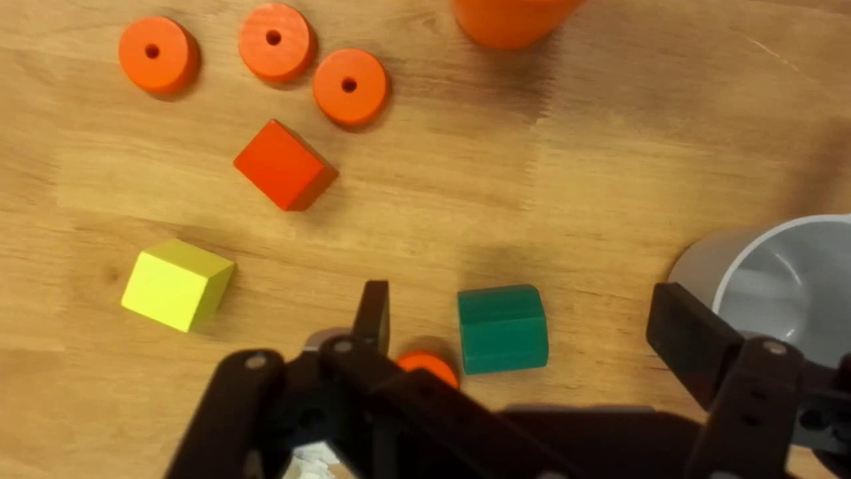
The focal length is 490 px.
What's the minimum gripper opening that fits around the green block in cm? No need to be exact.
4
Tell me which of the orange cup at x=512, y=20 and the grey cup at x=764, y=287 is more distant from the lens.
grey cup
Please give distance of the green block at x=502, y=329 from the orange cup at x=512, y=20. Report lengths in cm. No need to be exact.
13
